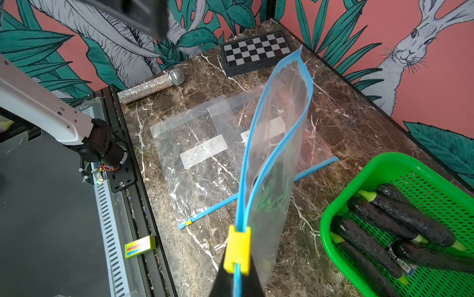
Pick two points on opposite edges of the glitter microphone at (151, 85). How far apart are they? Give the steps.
Actual span ≈ 23.6 cm
Edges: (118, 98), (183, 74)
Span in the image = sqrt((183 - 118)^2 + (98 - 74)^2) = 69 px
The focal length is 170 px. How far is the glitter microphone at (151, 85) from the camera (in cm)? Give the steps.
Distance = focal length * actual span / span in the image = 170 * 23.6 / 69 = 58.1 cm
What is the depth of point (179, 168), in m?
0.486
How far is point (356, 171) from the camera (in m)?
0.438
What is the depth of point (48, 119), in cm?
31.4
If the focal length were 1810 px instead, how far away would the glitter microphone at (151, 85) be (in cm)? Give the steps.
Distance = focal length * actual span / span in the image = 1810 * 23.6 / 69 = 619.1 cm
